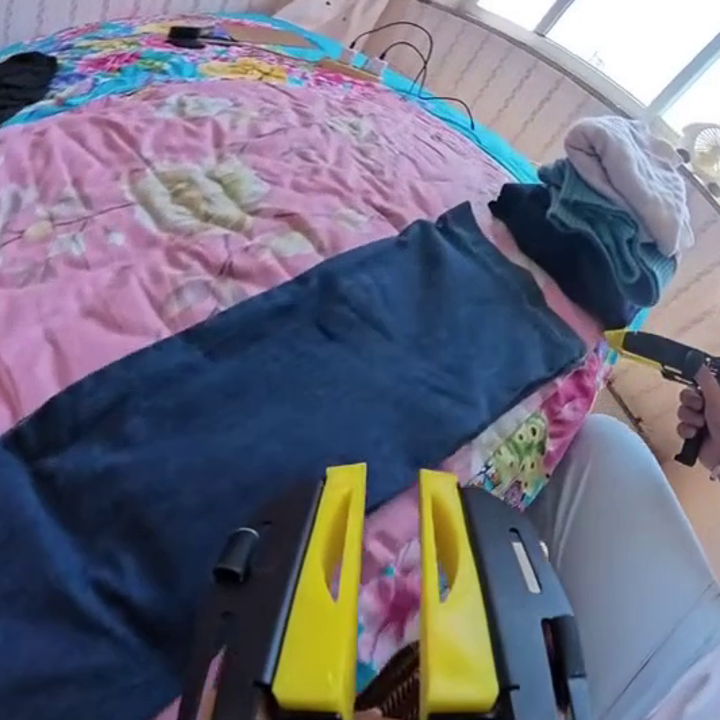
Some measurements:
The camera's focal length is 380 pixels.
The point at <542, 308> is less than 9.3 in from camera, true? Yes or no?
No

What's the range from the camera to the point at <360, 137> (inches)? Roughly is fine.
About 27 in

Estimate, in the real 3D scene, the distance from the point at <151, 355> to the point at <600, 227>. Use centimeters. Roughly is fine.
About 64 cm

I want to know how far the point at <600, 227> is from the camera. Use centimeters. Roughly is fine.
About 54 cm

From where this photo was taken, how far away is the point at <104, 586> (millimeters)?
About 177 mm

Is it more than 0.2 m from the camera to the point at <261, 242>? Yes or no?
Yes

